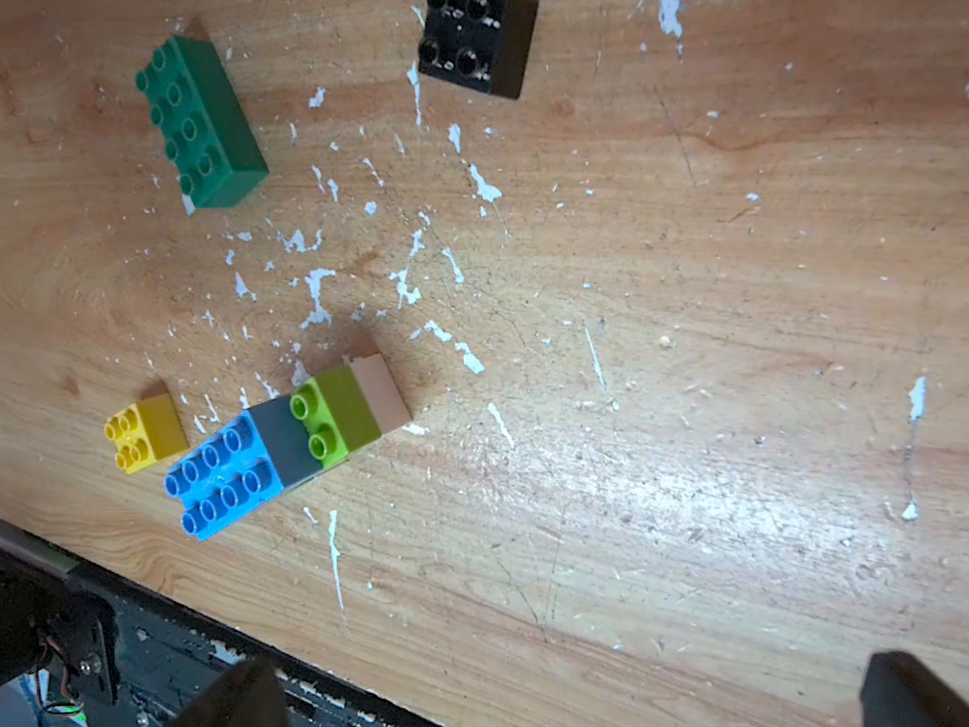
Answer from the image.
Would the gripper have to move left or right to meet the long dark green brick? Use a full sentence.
Horizontally, the long dark green brick is offset from the gripper to the left.
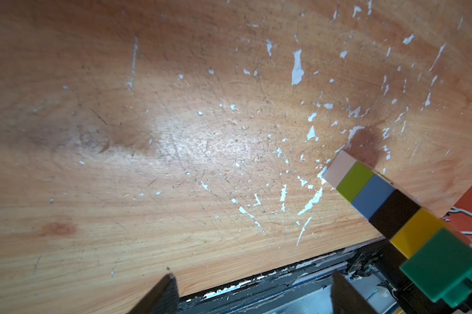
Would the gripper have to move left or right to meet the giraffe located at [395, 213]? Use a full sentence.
Horizontally, the giraffe located at [395, 213] is offset from the gripper to the right.
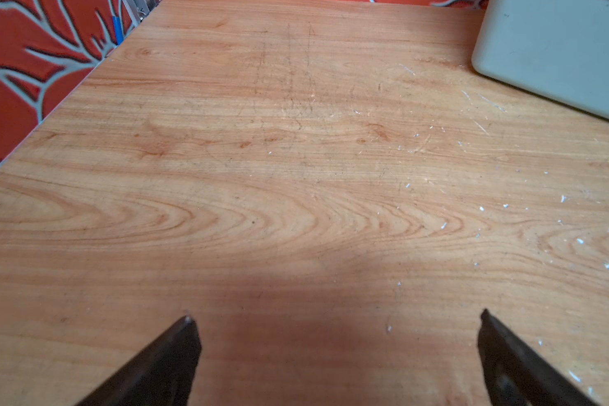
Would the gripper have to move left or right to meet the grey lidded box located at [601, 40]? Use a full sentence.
Horizontally, the grey lidded box located at [601, 40] is offset from the gripper to the right.
